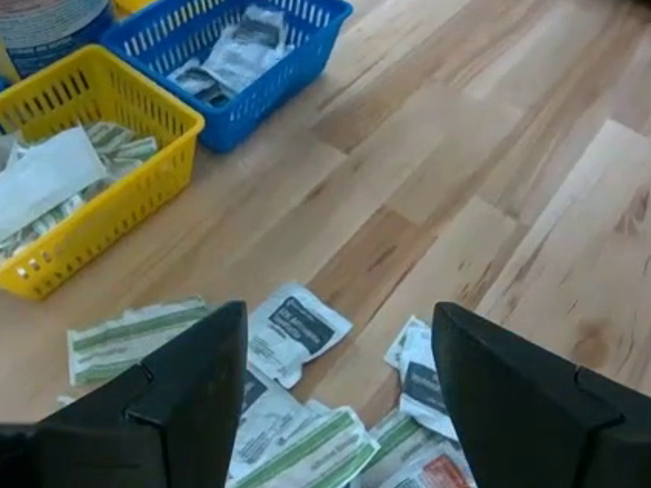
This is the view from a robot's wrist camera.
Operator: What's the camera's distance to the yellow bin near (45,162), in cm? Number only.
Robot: 27
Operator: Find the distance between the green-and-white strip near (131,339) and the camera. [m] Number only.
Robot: 0.28
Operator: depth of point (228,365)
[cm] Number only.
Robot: 9
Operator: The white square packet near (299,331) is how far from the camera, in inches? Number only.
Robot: 11
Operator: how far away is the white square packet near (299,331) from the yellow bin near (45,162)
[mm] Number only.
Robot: 173
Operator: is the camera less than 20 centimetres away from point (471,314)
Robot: Yes
